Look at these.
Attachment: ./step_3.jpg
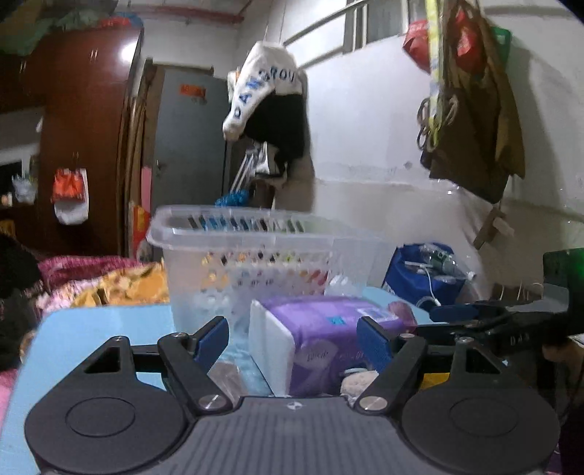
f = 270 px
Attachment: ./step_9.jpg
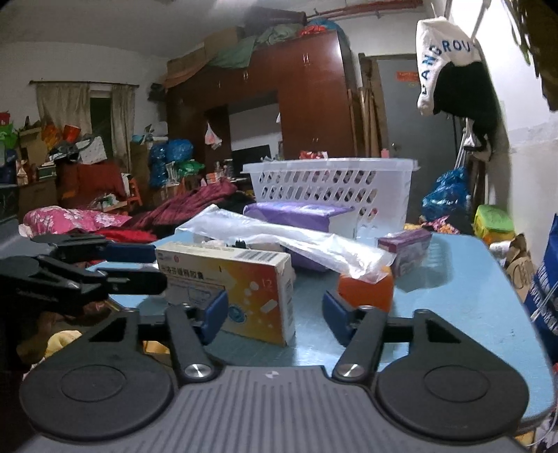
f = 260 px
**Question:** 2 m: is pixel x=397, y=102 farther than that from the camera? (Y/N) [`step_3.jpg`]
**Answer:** N

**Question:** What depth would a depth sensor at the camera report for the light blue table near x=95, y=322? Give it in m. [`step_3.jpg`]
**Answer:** Maybe 0.263 m.

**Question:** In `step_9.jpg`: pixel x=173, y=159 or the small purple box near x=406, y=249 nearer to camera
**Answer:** Going with the small purple box near x=406, y=249.

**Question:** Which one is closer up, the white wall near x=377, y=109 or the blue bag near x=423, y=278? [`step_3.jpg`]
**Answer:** The blue bag, it seems.

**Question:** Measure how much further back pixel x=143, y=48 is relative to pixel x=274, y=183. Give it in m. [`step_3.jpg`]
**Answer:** About 0.332 m.

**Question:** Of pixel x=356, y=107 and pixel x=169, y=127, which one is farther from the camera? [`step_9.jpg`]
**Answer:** Pixel x=169, y=127 sits farther back.

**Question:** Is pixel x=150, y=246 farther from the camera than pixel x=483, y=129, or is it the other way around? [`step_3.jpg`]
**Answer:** Pixel x=150, y=246 is more distant.

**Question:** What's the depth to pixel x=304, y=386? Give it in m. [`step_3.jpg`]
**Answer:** It's 0.194 m away.

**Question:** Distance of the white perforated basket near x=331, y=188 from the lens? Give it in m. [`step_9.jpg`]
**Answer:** Maybe 0.334 m.

